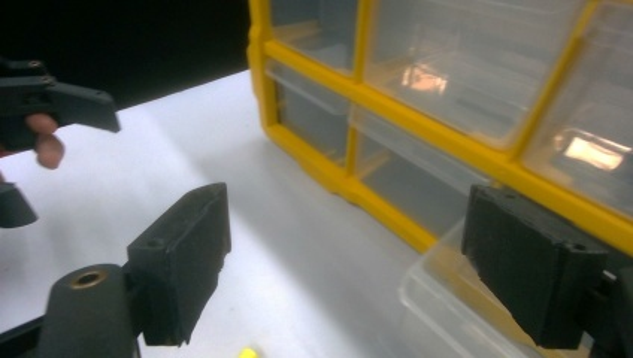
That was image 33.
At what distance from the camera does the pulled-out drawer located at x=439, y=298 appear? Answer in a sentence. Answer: From where the picture was taken, the pulled-out drawer located at x=439, y=298 is about 141 mm away.
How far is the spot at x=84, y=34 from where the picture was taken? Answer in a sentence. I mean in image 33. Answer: The spot at x=84, y=34 has a depth from the camera of 388 mm.
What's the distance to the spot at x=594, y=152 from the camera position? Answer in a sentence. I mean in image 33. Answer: The depth of the spot at x=594, y=152 is 151 mm.
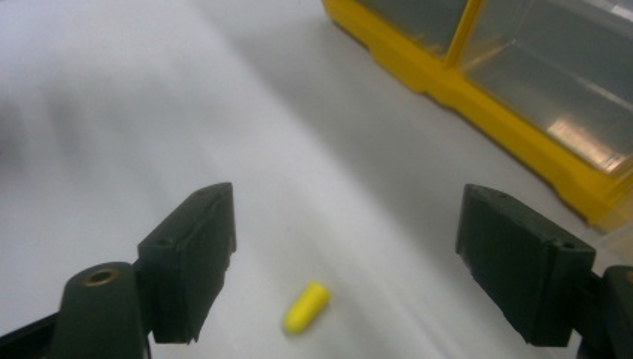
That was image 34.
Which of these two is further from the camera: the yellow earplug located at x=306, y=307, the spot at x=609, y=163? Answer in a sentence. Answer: Between the yellow earplug located at x=306, y=307 and the spot at x=609, y=163, the one lying at greater depth is the spot at x=609, y=163.
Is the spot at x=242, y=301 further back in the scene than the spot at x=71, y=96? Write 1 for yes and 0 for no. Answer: 0
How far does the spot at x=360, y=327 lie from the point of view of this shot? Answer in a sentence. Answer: The spot at x=360, y=327 lies at roughly 153 mm from the camera.
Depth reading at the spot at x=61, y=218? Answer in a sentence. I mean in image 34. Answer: The distance between the lens and the spot at x=61, y=218 is 181 mm.
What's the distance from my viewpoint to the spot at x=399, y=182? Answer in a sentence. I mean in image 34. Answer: The spot at x=399, y=182 is at a depth of 199 mm.
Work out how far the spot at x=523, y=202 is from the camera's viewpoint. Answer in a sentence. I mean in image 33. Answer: Relative to the camera, the spot at x=523, y=202 sits at a depth of 84 mm.
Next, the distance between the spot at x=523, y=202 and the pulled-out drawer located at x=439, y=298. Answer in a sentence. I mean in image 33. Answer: The pulled-out drawer located at x=439, y=298 lies at a distance from the spot at x=523, y=202 of about 74 mm.
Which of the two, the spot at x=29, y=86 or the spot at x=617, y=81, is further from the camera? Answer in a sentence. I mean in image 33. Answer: Comparing the spot at x=29, y=86 with the spot at x=617, y=81, the object at greater depth is the spot at x=29, y=86.
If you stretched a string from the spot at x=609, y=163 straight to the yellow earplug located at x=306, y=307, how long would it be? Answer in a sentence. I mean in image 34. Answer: Measured in 3D, the distance from the spot at x=609, y=163 to the yellow earplug located at x=306, y=307 is 175 mm.
